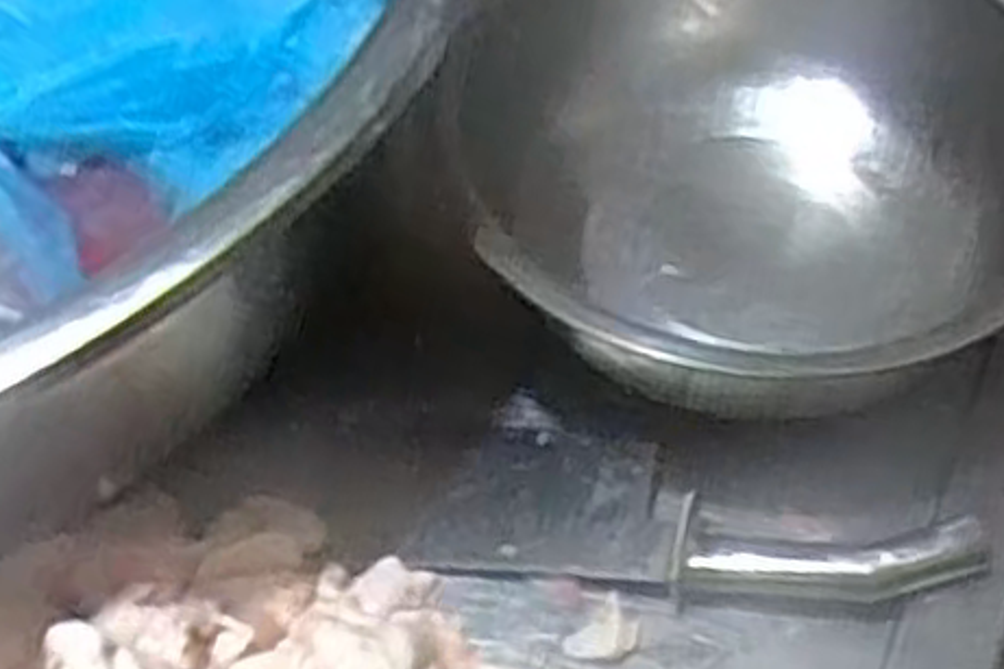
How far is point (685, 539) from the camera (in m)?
0.693
